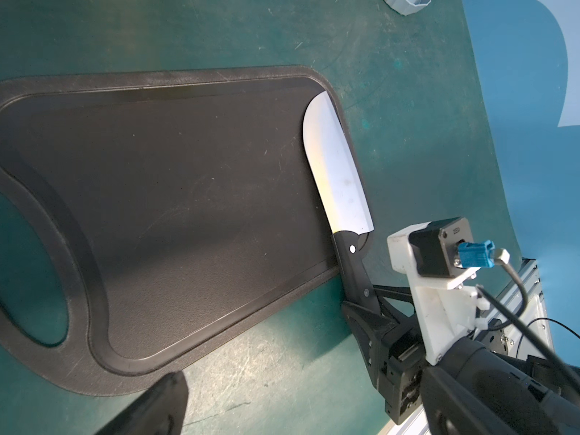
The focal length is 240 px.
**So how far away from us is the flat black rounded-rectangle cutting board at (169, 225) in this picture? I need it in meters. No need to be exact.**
0.19

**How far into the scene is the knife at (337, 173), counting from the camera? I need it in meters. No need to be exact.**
0.26

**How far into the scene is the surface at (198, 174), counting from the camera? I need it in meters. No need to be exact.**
0.21

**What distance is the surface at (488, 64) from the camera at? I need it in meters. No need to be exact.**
0.43

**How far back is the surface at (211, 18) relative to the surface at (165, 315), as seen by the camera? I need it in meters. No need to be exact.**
0.04

